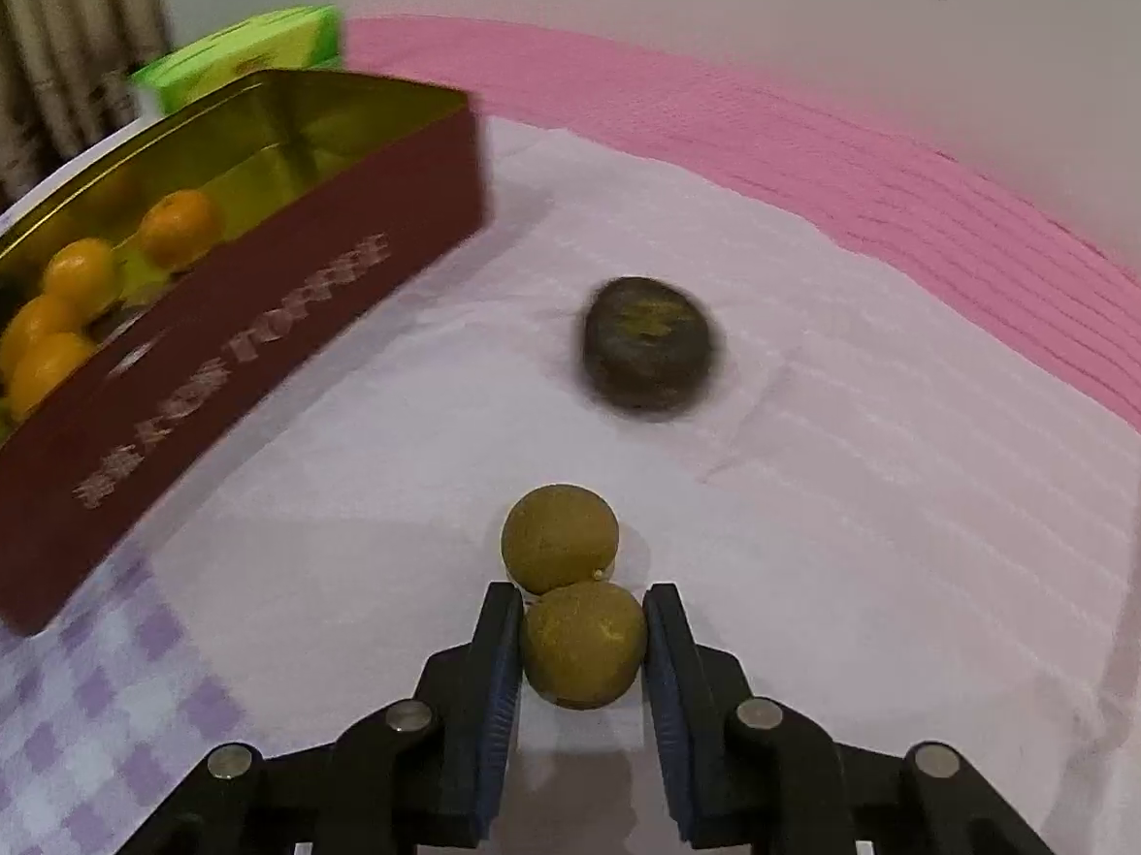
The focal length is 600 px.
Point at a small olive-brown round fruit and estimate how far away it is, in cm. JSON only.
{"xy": [581, 643], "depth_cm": 10.4}
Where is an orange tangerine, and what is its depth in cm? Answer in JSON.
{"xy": [182, 228], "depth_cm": 18.9}
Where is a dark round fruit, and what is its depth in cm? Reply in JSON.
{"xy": [645, 332], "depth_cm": 15.1}
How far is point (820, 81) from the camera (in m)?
0.287
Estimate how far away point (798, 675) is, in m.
0.119
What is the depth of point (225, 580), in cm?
12.9
